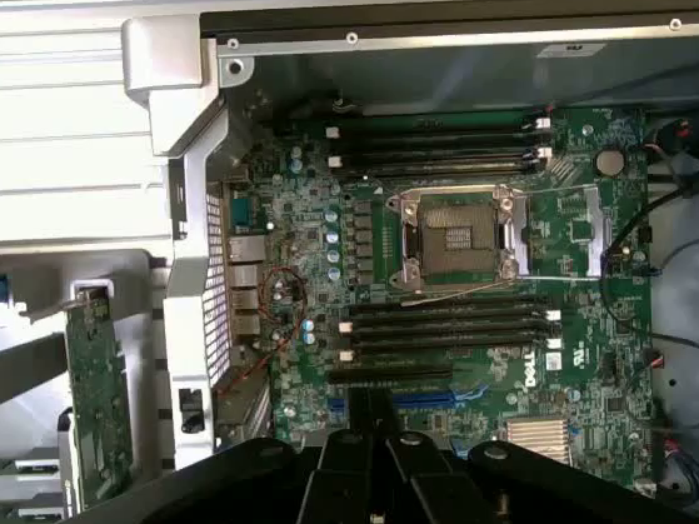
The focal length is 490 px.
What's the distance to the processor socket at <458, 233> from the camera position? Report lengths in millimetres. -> 361 millimetres
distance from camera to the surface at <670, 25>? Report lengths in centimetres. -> 21.5 centimetres
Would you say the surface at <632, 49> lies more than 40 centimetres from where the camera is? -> no
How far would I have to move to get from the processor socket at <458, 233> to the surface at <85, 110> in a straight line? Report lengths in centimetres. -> 29.6 centimetres
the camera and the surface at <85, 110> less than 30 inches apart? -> yes
